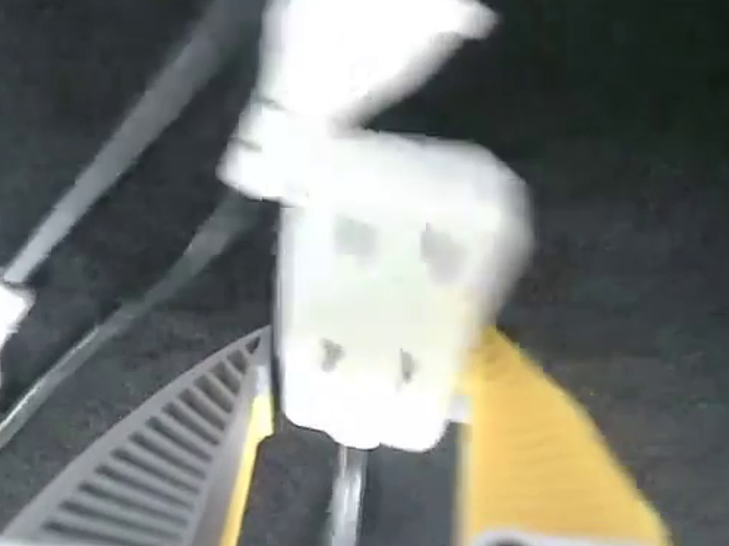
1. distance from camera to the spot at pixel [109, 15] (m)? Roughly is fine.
0.11 meters
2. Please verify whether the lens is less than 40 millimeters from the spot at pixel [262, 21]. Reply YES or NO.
NO
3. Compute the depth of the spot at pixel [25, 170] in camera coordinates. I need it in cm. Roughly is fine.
12 centimeters
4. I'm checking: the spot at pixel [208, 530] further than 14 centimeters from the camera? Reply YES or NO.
NO
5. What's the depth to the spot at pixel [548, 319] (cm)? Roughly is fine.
13 centimeters
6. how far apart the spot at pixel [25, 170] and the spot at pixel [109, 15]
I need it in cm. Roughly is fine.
4 centimeters
